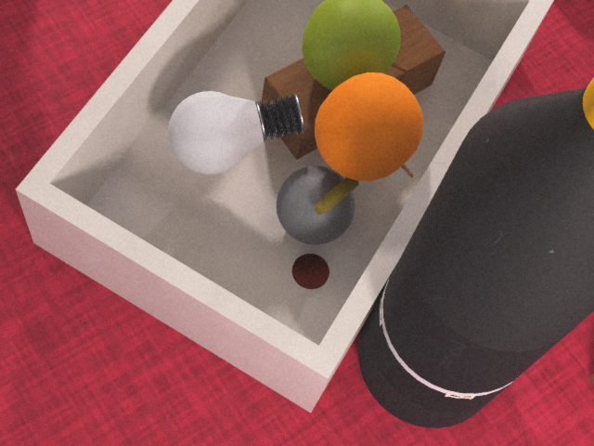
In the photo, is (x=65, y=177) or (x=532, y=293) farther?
(x=65, y=177)

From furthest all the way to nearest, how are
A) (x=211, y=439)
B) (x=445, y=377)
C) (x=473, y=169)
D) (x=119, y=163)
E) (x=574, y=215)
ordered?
(x=119, y=163) > (x=211, y=439) > (x=445, y=377) > (x=473, y=169) > (x=574, y=215)

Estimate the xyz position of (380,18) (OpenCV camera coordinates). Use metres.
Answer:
(0.049, -0.120, 0.579)

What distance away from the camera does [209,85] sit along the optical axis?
0.666 meters

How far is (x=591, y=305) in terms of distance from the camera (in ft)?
1.310

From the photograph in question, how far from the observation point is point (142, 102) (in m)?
0.612

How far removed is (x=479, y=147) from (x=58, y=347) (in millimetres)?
308

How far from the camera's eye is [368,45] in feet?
1.888

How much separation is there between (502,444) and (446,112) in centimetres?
22.7

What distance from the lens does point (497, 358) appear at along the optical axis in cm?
45.7

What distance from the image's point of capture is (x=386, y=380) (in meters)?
0.556

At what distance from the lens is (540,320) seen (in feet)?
1.336

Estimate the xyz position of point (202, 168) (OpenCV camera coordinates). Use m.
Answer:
(-0.056, -0.032, 0.586)

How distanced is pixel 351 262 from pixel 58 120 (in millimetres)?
214

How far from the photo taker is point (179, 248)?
61.5 cm

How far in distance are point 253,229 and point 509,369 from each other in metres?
0.209

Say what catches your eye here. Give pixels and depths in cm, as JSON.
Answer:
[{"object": "coin", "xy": [310, 271], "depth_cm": 61.6}, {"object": "ball", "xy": [304, 201], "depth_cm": 58.7}]

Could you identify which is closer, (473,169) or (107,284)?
(473,169)
